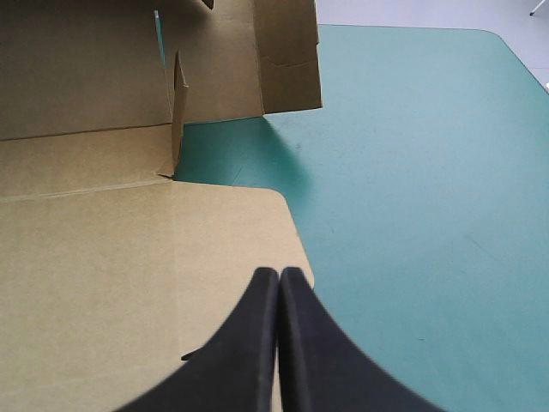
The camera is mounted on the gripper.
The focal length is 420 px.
Prompt: Which way is the lid at 104,257 from the fingertips, left or right, and how far? (Unit: m)
Response: 0.131 to the left

Prompt: Tell me whether the jaws would still fall short of the lid at 104,257 once pushed 0.5 m along their axis. (yes/no)
Response: No

